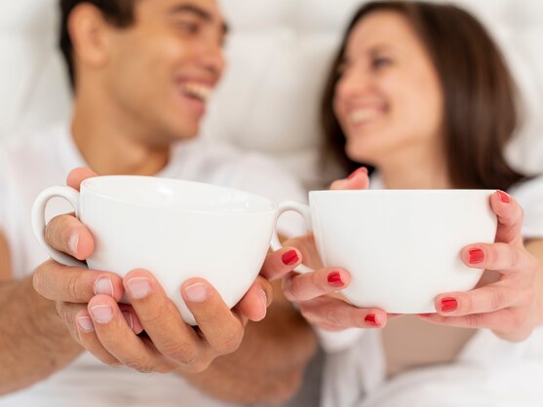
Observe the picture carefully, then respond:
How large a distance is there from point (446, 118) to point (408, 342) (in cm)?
40

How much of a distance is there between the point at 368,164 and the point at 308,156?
127 mm

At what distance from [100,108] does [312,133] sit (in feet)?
1.39

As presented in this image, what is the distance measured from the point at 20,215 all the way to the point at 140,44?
37 cm

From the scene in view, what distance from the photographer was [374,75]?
45.0 inches

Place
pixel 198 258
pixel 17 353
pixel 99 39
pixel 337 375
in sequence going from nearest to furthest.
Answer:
pixel 198 258, pixel 17 353, pixel 337 375, pixel 99 39

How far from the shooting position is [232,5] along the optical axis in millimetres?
1347

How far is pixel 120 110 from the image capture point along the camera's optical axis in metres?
1.20

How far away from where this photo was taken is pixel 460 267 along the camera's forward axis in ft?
1.79

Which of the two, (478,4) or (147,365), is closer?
(147,365)

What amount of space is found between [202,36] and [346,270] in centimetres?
78

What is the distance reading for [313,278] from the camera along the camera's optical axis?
592mm

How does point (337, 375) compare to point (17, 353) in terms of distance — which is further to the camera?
point (337, 375)

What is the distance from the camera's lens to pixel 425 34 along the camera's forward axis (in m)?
1.17

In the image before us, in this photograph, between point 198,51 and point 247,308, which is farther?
point 198,51

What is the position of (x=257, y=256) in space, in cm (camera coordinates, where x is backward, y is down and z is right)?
(-52, 4, -1)

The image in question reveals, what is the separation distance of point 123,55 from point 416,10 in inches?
21.6

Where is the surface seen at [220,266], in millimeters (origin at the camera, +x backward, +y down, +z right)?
(-493, 48, -39)

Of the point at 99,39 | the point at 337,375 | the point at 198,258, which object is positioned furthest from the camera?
the point at 99,39

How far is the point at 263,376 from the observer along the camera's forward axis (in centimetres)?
97

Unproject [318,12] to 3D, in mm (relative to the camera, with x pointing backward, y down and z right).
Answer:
(-1354, -401, 98)

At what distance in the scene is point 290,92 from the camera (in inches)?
52.6

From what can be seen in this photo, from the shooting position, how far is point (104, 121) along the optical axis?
1.22m
